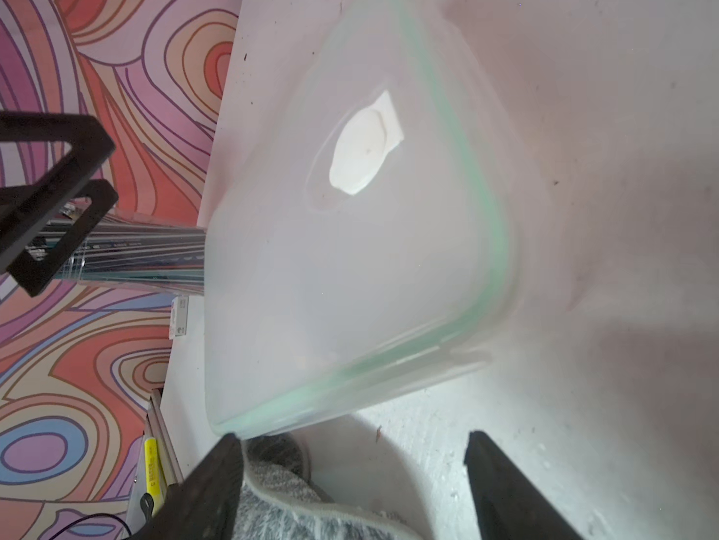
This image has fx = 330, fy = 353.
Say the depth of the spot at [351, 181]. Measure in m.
Somewhere near 0.118 meters.
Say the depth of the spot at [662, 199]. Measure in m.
Somewhere near 0.111 meters.
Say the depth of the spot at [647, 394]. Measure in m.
Somewhere near 0.109 meters.
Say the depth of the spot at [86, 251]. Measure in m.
Somewhere near 0.320 meters.
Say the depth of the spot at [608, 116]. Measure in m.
Somewhere near 0.125 meters.
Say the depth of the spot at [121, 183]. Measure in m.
Somewhere near 0.489 meters.
